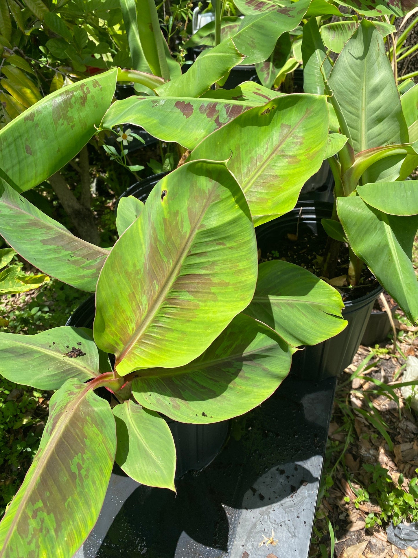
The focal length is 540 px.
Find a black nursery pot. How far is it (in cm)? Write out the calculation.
Location: (183, 433)
Edge pixels: (116, 206), (199, 469)
Size in pixels = sqrt((199 - 116)^2 + (469 - 206)^2) = 276 px
Actual size ≈ 43.1 cm
Depth = focal length * actual size / size in pixels = 540 * 43.1 / 276 = 84.3 cm
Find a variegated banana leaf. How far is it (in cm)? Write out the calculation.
Location: (176, 271)
Edge pixels: (123, 375), (228, 172)
Size in pixels = sqrt((228 - 123)^2 + (375 - 172)^2) = 229 px
Actual size ≈ 25.9 cm
Depth = focal length * actual size / size in pixels = 540 * 25.9 / 229 = 61.1 cm
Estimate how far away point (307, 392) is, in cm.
101.2
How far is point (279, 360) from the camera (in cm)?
66.2
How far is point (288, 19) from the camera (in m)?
0.817
